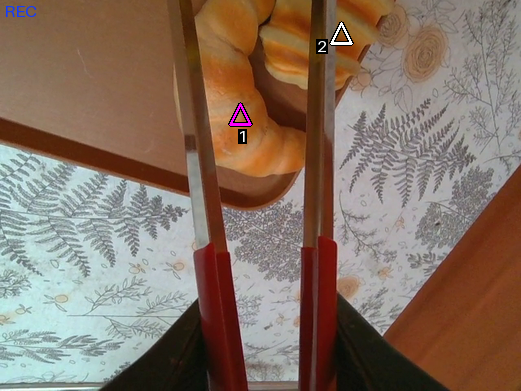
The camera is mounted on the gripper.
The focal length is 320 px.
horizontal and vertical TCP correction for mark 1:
Left 0.014 m, up 0.035 m.
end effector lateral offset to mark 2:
Right 0.040 m.
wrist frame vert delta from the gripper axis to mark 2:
Up 0.074 m.
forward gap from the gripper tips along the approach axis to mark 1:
0.101 m.
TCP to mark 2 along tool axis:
0.118 m.
